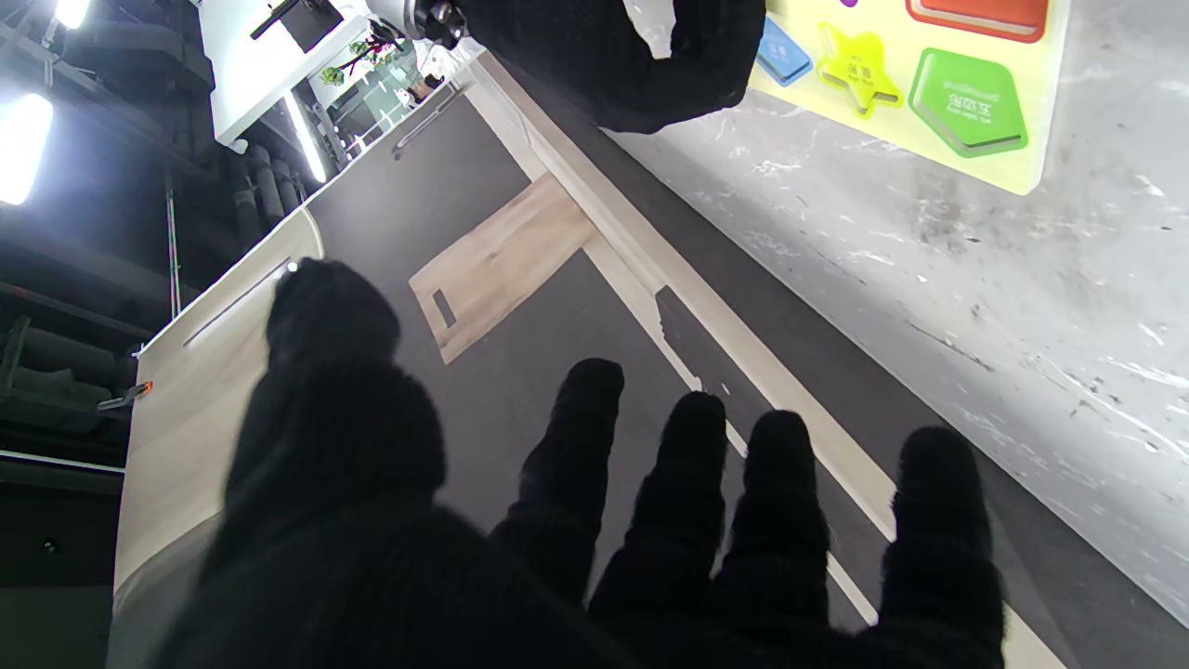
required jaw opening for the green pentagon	45 millimeters
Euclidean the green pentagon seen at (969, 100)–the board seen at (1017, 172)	35 millimeters
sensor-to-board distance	195 millimeters
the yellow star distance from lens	230 millimeters
